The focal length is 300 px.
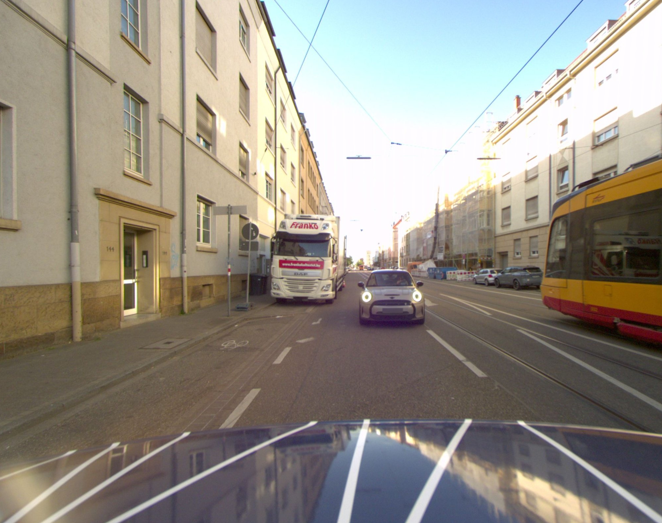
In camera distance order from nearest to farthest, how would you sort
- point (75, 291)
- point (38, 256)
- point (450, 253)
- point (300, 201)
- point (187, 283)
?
point (38, 256) < point (75, 291) < point (187, 283) < point (300, 201) < point (450, 253)

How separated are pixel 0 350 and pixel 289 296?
24.3ft

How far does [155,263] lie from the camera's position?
8583 millimetres

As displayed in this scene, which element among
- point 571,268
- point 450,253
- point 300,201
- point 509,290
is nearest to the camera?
point 571,268

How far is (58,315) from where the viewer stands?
5.95m

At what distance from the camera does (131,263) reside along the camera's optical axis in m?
8.44

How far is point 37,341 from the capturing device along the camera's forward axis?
18.3ft

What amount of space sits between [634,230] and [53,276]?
424 inches

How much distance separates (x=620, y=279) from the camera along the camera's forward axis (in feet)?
16.5

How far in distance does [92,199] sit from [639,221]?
10314 millimetres

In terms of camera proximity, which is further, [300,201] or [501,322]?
[300,201]

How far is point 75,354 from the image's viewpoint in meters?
5.93

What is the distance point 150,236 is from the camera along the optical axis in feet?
27.9

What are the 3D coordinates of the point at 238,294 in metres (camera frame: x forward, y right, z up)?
(14.22, -4.03, -1.53)

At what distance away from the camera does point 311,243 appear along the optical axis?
11.8 m

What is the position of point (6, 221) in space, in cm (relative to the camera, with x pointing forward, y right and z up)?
(522, -483, 59)

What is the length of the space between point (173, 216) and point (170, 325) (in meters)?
3.18

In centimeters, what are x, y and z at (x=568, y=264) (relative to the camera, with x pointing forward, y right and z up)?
(693, 607, -8)

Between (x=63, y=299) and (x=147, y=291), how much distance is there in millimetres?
2448

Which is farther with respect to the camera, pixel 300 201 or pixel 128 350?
pixel 300 201

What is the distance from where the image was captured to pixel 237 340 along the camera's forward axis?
715 centimetres

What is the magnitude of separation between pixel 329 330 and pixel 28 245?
5.80 metres

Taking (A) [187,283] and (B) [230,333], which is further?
(A) [187,283]
